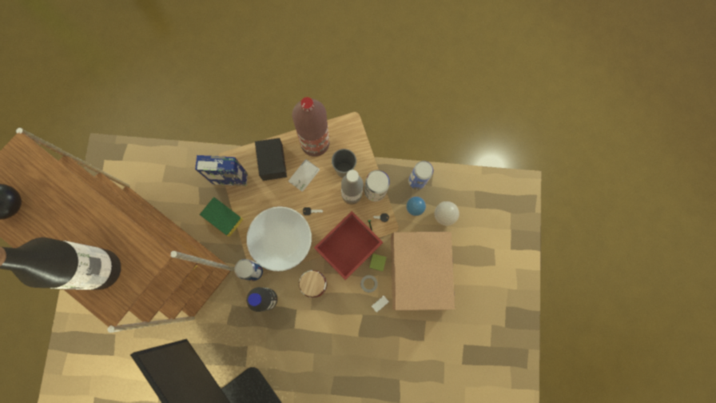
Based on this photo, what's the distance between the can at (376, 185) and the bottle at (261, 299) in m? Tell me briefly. ~0.42 metres
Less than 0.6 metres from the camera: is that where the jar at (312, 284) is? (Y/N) N
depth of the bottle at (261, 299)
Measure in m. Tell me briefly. 1.23 metres from the camera.
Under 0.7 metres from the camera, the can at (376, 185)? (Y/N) N
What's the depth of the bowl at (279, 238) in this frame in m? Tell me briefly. Approximately 1.43 metres.
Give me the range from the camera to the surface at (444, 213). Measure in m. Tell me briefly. Depth: 1.39 metres.
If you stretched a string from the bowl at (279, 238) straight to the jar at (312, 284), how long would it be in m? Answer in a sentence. My estimate is 0.20 metres.
